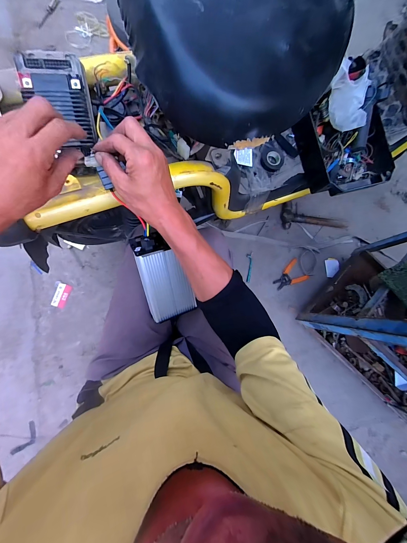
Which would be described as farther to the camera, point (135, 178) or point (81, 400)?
point (81, 400)

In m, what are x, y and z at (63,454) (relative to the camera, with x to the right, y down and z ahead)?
(-0.156, 0.203, 0.261)

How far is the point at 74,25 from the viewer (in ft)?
3.240

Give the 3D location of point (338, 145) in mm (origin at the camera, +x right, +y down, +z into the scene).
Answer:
(347, -324, 604)

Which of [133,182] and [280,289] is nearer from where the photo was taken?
[133,182]

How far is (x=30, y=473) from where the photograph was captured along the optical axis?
0.784 feet

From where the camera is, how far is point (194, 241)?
34.2 cm

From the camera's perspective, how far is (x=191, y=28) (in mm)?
260

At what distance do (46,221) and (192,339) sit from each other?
0.375 meters

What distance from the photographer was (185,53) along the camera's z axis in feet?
0.859

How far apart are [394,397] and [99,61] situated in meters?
1.284

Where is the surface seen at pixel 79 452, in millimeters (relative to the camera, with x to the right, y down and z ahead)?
(-138, 200, 261)

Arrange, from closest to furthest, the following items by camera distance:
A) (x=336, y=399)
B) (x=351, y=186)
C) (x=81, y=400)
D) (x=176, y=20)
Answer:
(x=176, y=20) < (x=81, y=400) < (x=351, y=186) < (x=336, y=399)

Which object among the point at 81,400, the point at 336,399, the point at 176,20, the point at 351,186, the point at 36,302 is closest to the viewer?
the point at 176,20

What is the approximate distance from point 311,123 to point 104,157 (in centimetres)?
52.2

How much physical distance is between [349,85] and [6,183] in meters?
0.665

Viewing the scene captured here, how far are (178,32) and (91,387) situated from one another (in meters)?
0.617

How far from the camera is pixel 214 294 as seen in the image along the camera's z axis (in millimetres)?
355

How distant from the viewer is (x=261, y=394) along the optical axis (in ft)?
1.001

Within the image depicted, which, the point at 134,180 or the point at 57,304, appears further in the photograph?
the point at 57,304

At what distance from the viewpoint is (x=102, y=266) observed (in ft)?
3.042

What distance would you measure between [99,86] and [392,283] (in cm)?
75.9

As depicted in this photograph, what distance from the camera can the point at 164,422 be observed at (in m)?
0.270
